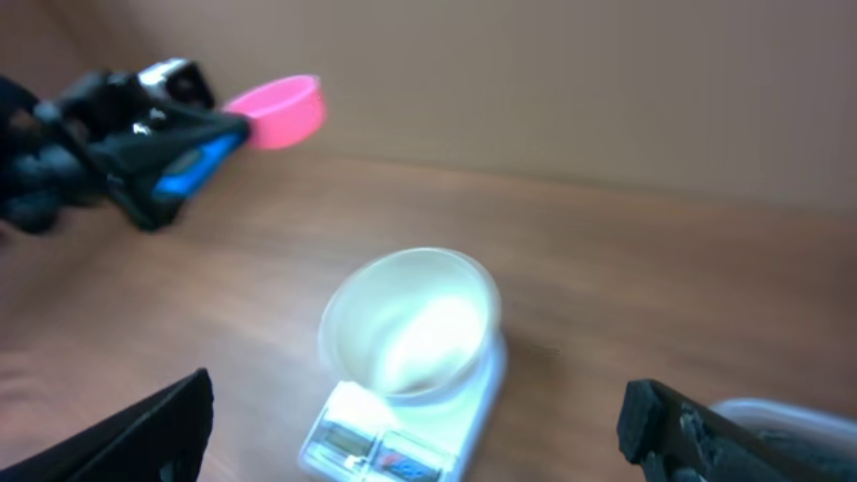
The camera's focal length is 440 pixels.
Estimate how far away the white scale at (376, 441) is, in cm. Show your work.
Physical span ≈ 21.6 cm
Edges: (299, 461), (493, 403)
Apparent span = √((493 − 299)² + (461 − 403)²) = 202 px
Depth = focal length × physical span / apparent span = 440 × 21.6 / 202 = 47.0 cm
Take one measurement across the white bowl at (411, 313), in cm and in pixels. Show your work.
Physical span ≈ 16.3 cm
Edges: (359, 383), (464, 256)
Apparent span = √((464 − 359)² + (383 − 256)²) = 165 px
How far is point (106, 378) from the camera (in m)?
0.632
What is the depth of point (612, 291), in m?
0.492
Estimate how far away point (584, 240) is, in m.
0.552
